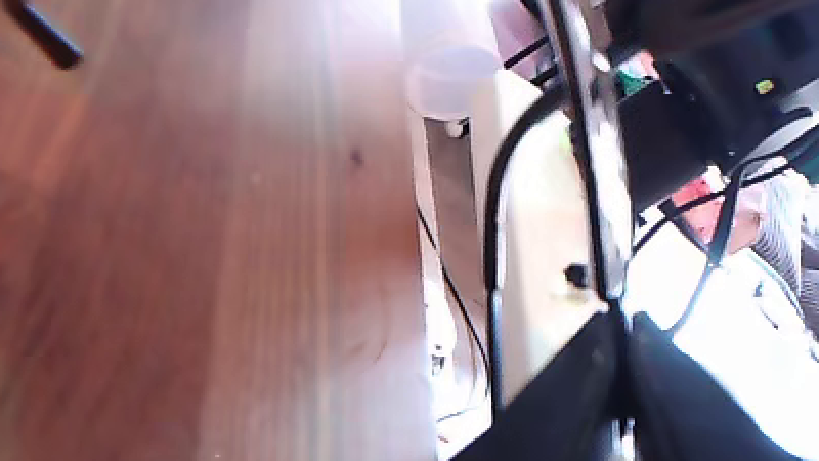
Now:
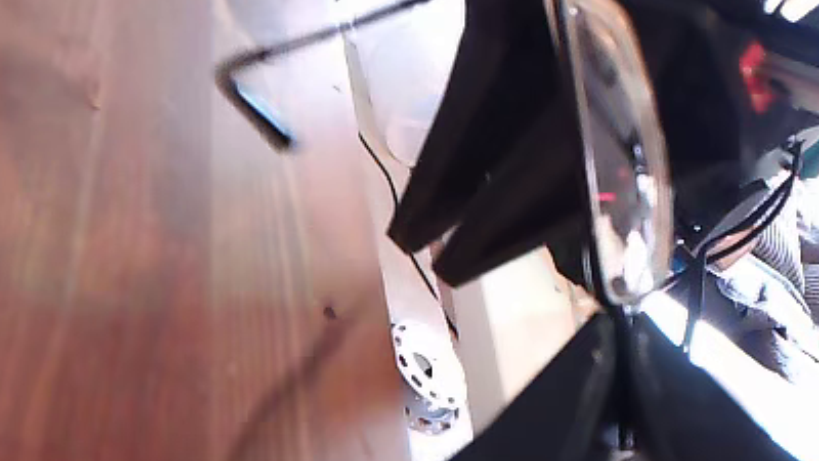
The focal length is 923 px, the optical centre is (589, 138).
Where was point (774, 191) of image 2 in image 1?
[816, 125]
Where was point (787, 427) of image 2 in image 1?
[788, 386]
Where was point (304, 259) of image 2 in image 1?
[335, 102]
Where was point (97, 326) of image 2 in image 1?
[123, 100]
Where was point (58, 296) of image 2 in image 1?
[86, 61]
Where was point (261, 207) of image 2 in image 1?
[297, 43]
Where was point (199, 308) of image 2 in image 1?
[228, 114]
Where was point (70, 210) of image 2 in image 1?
out of view
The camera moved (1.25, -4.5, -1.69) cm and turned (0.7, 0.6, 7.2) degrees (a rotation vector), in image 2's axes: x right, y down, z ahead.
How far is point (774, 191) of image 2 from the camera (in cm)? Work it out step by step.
Same point in image 1: (816, 125)
Lens distortion: small
Corrected for the turn = (816, 125) rotated by (-0.7, -0.6, -7.2) degrees = (803, 109)
Parallax in y = 109 - 191 = -82 px
Pixels from centre = 109 - 138 = -29 px
Depth = (focal length · move down - pixels from centre · move ahead) / parallax = (923 · (-4.5) - (-29) · (-1.69)) / (-82) = (-4153.5 - 49.01) / (-82) = -4202.51 / (-82) = 51.3 cm
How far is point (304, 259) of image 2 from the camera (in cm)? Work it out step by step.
Same point in image 1: (335, 102)
Lens distortion: small
Corrected for the turn = (335, 102) rotated by (-0.7, -0.6, -7.2) degrees = (323, 146)
Parallax in y = 146 - 259 = -113 px
Pixels from centre = 146 - 138 = 8 px
Depth = (focal length · move down - pixels from centre · move ahead) / parallax = (923 · (-4.5) - 8 · (-1.69)) / (-113) = (-4153.5 - (-13.52)) / (-113) = -4139.98 / (-113) = 36.6 cm
